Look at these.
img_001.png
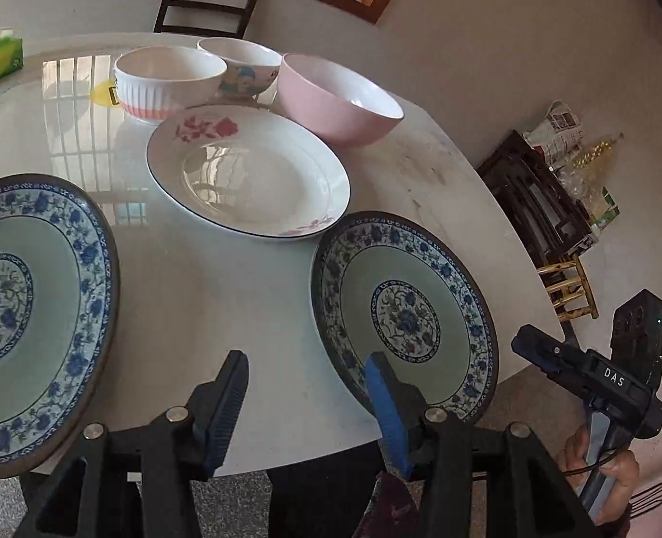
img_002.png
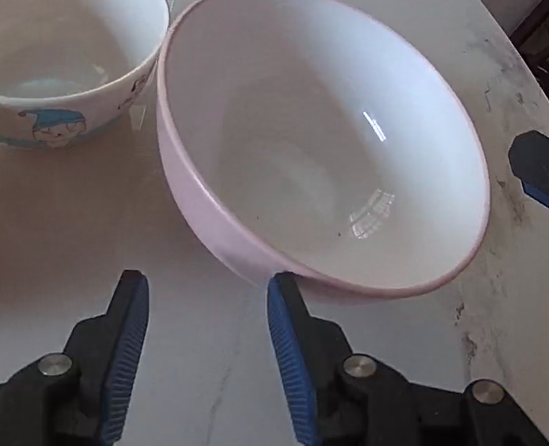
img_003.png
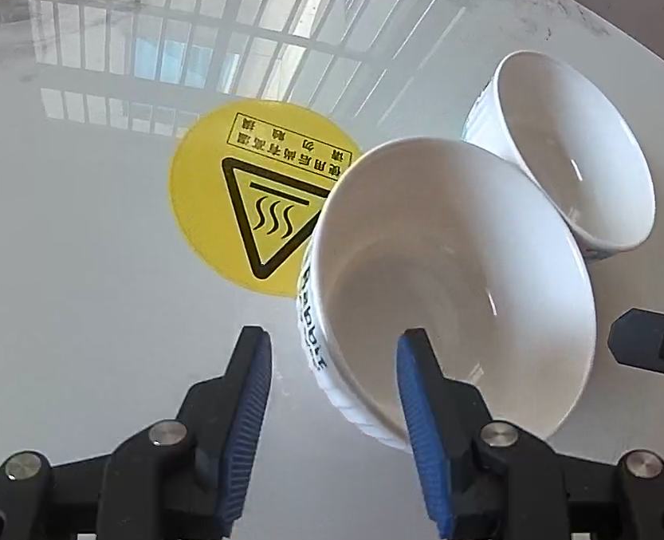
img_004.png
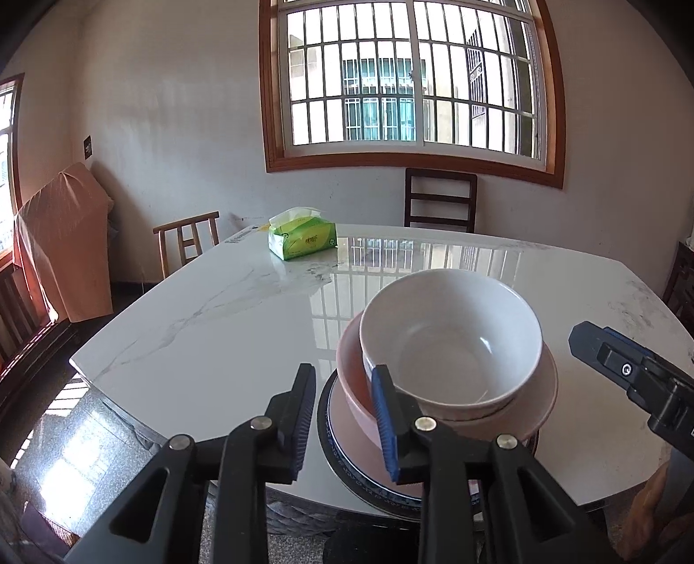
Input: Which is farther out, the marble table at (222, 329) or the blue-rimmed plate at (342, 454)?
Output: The farther one is the marble table.
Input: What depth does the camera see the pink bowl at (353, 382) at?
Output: About 14.4 cm from the camera.
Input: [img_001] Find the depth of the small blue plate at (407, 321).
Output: That's 24.3 cm.
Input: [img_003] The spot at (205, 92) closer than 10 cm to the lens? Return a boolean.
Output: False
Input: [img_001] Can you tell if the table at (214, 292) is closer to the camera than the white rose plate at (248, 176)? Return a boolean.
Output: True
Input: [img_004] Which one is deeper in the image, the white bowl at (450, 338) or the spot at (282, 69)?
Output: The spot at (282, 69) is more distant.
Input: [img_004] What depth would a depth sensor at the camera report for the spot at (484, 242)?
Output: Roughly 64.8 cm from the viewpoint.
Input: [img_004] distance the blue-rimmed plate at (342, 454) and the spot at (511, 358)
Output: Somewhere around 13.0 cm.
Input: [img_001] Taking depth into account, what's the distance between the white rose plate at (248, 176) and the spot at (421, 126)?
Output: ~53.5 cm
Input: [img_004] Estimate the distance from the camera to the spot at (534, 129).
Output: 103.6 cm or so.
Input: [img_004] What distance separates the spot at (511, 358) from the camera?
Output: About 14.9 cm.
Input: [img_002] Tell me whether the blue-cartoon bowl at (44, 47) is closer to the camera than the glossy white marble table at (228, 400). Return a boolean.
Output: False
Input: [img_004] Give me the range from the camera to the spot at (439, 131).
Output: The camera is 120.0 cm from the spot at (439, 131).
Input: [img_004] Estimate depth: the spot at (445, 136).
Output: About 120.5 cm from the camera.
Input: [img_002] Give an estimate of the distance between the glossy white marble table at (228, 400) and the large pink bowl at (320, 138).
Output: About 13.4 cm.
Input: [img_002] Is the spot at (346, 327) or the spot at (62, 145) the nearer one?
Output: That's the spot at (62, 145).
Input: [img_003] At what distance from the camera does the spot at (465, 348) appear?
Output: Looks like 19.2 cm.
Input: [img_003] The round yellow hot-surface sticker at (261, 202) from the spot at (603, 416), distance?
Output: About 21.5 cm apart.
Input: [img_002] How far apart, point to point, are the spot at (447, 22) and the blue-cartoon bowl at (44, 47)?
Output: Approximately 42.6 cm.
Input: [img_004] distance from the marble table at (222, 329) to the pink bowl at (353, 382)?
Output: Somewhere around 27.5 cm.
